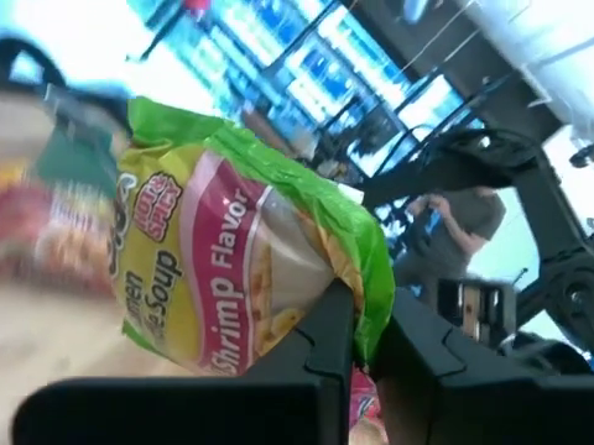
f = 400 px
<question>depth of the point at 246,57
A rough figure will do.</question>
<answer>14ft</answer>
<question>What's the distance to the point at 479,78 from the camera position? A rough figure will do.</question>
<answer>12ft</answer>
<question>At what distance from the camera does the point at 423,257 appear? A rough figure will do.</question>
<answer>6ft</answer>
